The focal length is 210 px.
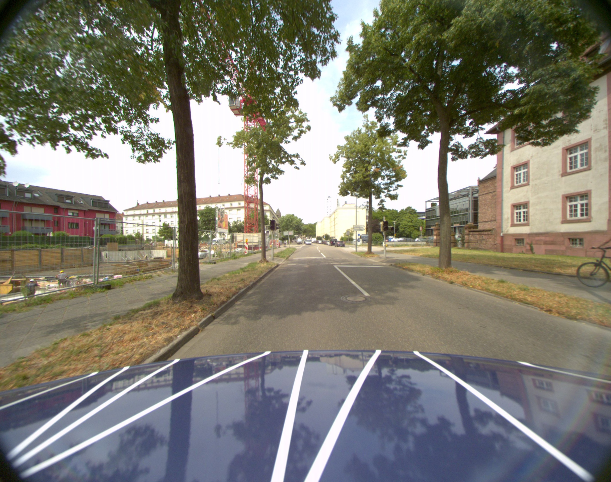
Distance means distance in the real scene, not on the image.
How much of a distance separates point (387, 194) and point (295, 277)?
1517cm

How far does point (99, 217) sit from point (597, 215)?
78016 millimetres

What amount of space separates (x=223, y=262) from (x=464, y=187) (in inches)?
3124

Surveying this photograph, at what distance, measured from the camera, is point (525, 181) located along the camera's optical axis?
17898mm

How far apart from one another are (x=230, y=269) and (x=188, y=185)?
24.3ft

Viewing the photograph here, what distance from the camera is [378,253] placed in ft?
70.1

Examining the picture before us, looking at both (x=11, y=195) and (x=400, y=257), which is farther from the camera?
(x=11, y=195)

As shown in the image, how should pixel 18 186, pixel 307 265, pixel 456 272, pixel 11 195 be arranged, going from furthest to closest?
pixel 18 186 > pixel 11 195 > pixel 307 265 > pixel 456 272

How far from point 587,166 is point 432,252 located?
34.1ft

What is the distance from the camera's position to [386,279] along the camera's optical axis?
859cm

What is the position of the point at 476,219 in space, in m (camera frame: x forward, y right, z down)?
(67.07, 53.13, -7.40)

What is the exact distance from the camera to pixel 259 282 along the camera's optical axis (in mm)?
8495

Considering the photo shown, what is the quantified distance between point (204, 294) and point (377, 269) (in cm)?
857

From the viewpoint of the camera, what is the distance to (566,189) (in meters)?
14.9

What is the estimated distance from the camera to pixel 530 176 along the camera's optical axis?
1727 cm

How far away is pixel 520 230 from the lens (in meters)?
18.2

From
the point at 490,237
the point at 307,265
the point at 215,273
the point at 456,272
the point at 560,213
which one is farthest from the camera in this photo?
the point at 490,237

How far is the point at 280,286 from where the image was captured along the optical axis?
7948mm

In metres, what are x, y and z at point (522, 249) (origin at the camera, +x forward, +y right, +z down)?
(17.95, 18.08, 0.53)

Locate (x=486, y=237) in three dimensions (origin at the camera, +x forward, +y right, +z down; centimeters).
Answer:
(2144, 1794, -59)

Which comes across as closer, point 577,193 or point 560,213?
point 577,193

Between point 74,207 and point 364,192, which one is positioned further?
point 74,207

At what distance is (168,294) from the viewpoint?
6174mm
